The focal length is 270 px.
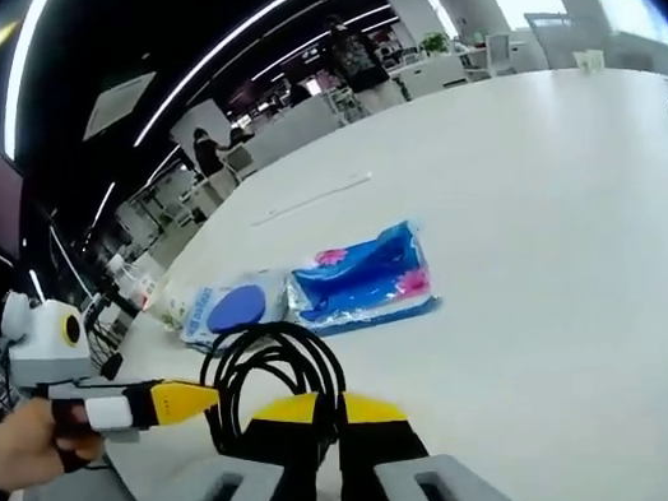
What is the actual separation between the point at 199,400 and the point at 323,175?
54.0 centimetres

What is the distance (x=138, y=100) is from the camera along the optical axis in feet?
8.46

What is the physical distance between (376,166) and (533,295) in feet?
1.26

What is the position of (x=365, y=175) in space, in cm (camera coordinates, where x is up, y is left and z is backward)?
(13.8, -5.7, -47.6)

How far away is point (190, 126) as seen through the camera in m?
4.65

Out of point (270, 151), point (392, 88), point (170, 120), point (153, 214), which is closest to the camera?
point (270, 151)

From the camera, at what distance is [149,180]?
4.74 m

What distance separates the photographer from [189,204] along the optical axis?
432.6cm

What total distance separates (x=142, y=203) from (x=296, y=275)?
20.386 ft

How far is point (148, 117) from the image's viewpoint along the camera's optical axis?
376.4 cm

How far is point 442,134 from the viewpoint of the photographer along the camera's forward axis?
1.502 ft

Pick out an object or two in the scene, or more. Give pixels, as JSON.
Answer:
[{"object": "cable", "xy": [277, 367]}]

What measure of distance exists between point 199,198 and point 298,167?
12.981 feet

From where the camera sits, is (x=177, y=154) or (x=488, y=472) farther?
(x=177, y=154)

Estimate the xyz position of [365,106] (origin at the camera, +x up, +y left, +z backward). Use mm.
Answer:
(1474, -321, -2446)

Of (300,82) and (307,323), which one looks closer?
(307,323)

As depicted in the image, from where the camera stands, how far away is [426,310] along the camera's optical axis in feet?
0.66

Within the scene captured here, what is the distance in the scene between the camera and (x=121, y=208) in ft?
14.84
